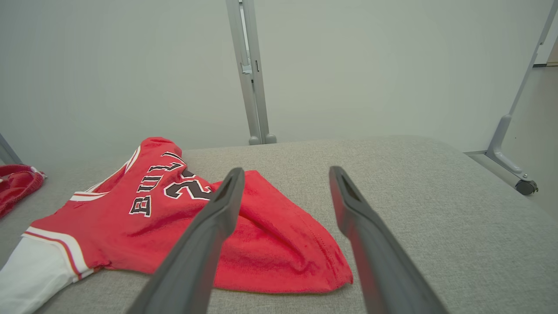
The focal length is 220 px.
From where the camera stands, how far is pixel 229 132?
0.708m

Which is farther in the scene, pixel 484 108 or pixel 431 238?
pixel 484 108

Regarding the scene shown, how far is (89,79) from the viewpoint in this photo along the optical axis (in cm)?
62.1

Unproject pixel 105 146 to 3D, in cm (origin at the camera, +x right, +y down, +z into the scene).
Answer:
(-60.2, -3.4, 73.0)

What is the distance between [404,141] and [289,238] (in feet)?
1.145

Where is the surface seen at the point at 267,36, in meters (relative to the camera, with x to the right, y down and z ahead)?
(-0.032, -0.323, 0.580)

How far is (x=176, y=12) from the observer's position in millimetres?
545

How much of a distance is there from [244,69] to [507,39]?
73.1cm

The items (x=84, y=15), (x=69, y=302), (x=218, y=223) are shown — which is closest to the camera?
(x=218, y=223)

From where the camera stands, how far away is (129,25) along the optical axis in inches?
21.85

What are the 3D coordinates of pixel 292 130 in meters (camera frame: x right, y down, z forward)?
(0.044, -0.085, 0.710)

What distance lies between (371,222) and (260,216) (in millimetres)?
180

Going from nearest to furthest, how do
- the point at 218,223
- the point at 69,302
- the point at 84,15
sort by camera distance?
the point at 218,223, the point at 69,302, the point at 84,15

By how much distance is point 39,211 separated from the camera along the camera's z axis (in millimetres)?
327

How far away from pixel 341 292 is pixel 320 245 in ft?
0.147

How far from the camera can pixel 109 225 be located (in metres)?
0.265

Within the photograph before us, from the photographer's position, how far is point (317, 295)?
20.0 centimetres

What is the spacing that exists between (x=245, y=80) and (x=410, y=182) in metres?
0.497

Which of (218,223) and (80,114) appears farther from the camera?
(80,114)

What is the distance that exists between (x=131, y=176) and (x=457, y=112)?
864 mm

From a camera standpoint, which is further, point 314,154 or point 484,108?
point 484,108

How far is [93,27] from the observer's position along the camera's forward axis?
55.3 cm

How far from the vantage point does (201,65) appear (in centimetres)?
60.7
